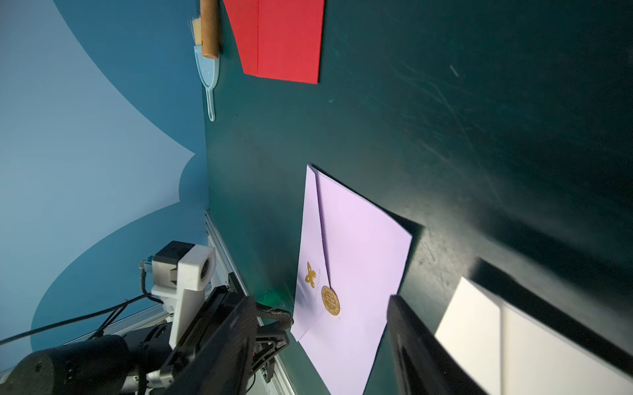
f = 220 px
Query: What side-to-side motion aligns the claw with the lilac envelope @ (360,256)? Reply in plain English.
Result: Maybe 0.032 metres right.
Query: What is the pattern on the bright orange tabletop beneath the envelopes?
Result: The tabletop is not bright orange; it is dark green, with no printed pattern apparent, only some scratches and marks.
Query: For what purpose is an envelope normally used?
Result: An envelope is normally used to enclose a letter, card or document for mailing or presentation.
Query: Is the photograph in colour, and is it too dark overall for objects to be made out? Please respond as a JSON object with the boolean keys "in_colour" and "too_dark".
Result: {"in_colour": true, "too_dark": false}
